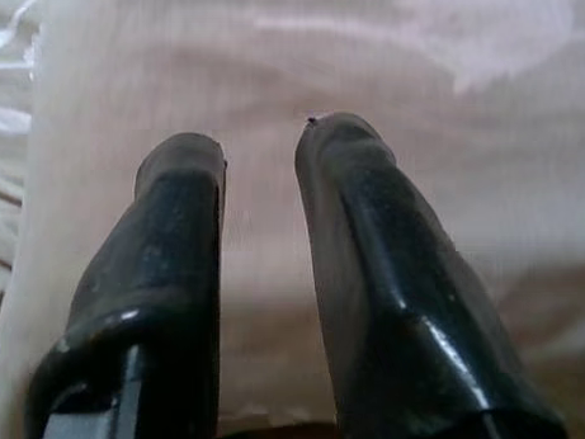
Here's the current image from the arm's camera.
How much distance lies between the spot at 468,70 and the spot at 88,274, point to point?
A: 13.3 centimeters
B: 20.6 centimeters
A

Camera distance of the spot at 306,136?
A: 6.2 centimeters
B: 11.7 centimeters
B

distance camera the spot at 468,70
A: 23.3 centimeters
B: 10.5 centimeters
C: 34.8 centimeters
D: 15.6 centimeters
D

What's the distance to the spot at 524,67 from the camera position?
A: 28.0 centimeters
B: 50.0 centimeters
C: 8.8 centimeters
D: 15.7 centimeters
D

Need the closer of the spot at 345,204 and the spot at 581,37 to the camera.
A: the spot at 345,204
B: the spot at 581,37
A

